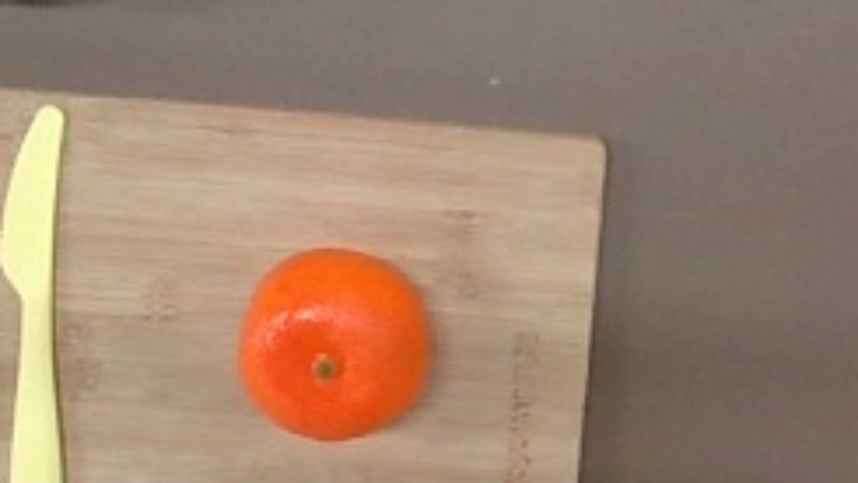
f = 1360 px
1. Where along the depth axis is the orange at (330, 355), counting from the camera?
The orange at (330, 355) sits about 51.2cm away.
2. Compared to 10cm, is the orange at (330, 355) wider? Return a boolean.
False
